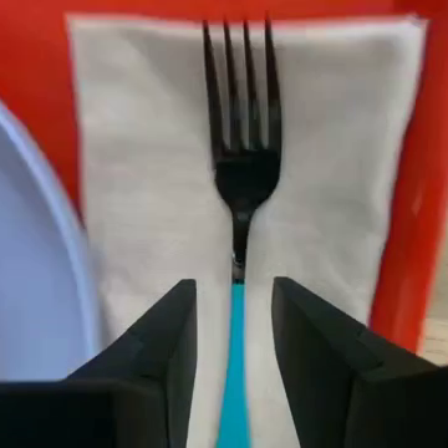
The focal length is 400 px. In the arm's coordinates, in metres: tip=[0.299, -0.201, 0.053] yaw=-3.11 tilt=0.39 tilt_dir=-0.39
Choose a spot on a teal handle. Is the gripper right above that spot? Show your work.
Teal handle: pixel (234, 429)
Going straight down, the gripper lands at: (265, 248)
Gap right in the image: about -0.011 m
Gap up in the image: about -0.085 m
Image right, in the arm's axes = (cos(yaw), sin(yaw)) = (cos(-3.11), sin(-3.11)) = (-1.000, -0.032)
Image up, in the arm's axes = (-sin(yaw), cos(yaw)) = (0.032, -1.000)
Move = gap right * image right + gap up * image up = -0.011 * (-1.000, -0.032) + (-0.085) * (0.032, -1.000) = (0.008, 0.085) m
Goal = tip + move = (0.299, -0.201) + (0.008, 0.085) = (0.307, -0.116) m
Distance to move = sqrt(0.008^2 + 0.085^2) = 0.085 m
Lined up (within 0.02 m)? 0.085 >= 0.02, so no
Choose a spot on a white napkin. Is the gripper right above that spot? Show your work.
White napkin: pixel (157, 218)
Going straight down, the gripper lands at: (265, 248)
Gap right in the image: about -0.045 m
Gap up in the image: about 0.008 m
Image right, in the arm's axes = (cos(yaw), sin(yaw)) = (cos(-3.11), sin(-3.11)) = (-1.000, -0.032)
Image up, in the arm's axes = (-sin(yaw), cos(yaw)) = (0.032, -1.000)
Move = gap right * image right + gap up * image up = -0.045 * (-1.000, -0.032) + 0.008 * (0.032, -1.000) = (0.045, -0.007) m
Goal = tip + move = (0.299, -0.201) + (0.045, -0.007) = (0.344, -0.208) m
Distance to move = sqrt(0.045^2 + (-0.007)^2) = 0.046 m
Lined up (within 0.02 m)? 0.046 >= 0.02, so no
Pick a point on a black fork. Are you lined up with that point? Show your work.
Black fork: pixel (245, 157)
Going straight down, the gripper lands at: (265, 248)
Gap right in the image: about -0.009 m
Gap up in the image: about 0.034 m
Image right, in the arm's axes = (cos(yaw), sin(yaw)) = (cos(-3.11), sin(-3.11)) = (-1.000, -0.032)
Image up, in the arm's axes = (-sin(yaw), cos(yaw)) = (0.032, -1.000)
Move = gap right * image right + gap up * image up = -0.009 * (-1.000, -0.032) + 0.034 * (0.032, -1.000) = (0.010, -0.034) m
Goal = tip + move = (0.299, -0.201) + (0.010, -0.034) = (0.309, -0.235) m
Distance to move = sqrt(0.010^2 + (-0.034)^2) = 0.035 m
Lined up (within 0.02 m)? 0.035 >= 0.02, so no
